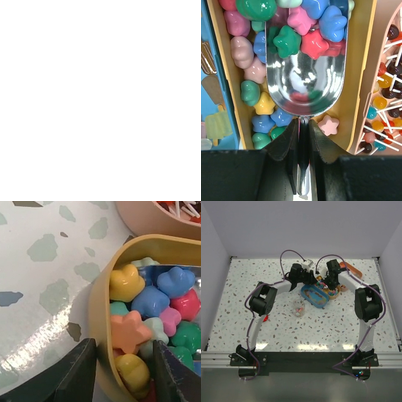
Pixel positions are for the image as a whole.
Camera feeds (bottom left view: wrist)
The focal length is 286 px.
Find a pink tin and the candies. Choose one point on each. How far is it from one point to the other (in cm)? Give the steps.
Pink tin: at (142, 209), depth ≈ 18.2 cm
Candies: at (152, 300), depth ≈ 16.3 cm
Difference across the image ≈ 5.8 cm
Depth difference = 18.2 − 16.3 = 1.9 cm
Total distance = √(difference across the image² + depth difference²) = √(5.8² + 1.9²) = 6.1 cm
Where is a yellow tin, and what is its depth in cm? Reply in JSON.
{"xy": [101, 302], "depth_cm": 14.4}
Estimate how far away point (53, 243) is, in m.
0.183
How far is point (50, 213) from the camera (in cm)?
18.8
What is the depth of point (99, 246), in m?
0.197
